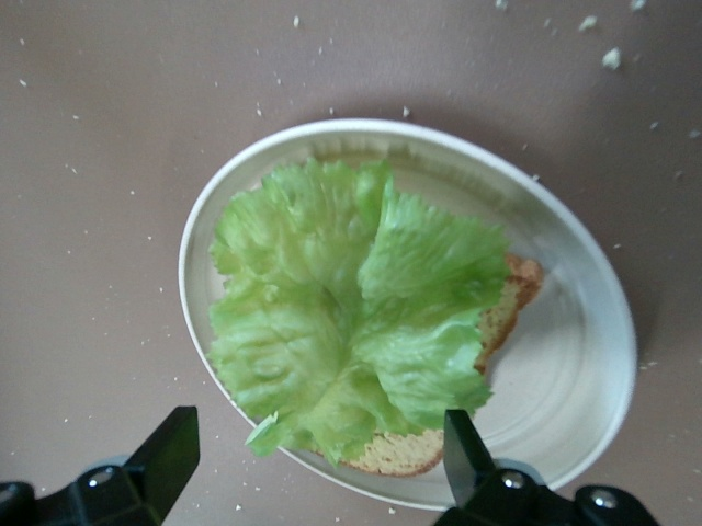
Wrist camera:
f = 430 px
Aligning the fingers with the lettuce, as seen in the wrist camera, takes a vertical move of 5.5 cm up.
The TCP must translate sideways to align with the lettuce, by 1.2 cm right.
